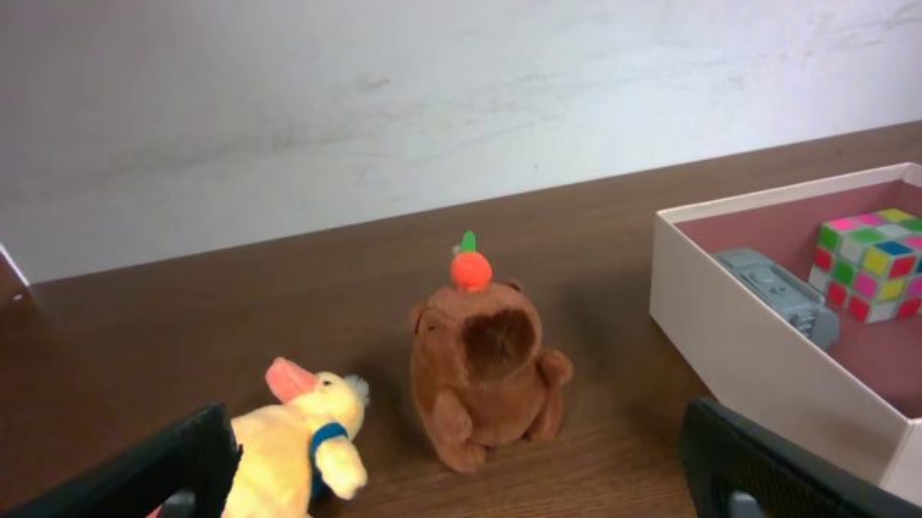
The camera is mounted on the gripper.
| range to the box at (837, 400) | 19.4 cm |
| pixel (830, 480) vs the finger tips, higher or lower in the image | lower |
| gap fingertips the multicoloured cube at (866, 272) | 35.6 cm |
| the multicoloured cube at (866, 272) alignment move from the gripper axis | right by 27.7 cm; down by 7.4 cm |
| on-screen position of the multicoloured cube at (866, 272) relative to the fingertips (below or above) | above |
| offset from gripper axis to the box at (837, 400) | right by 15.9 cm; down by 6.6 cm |
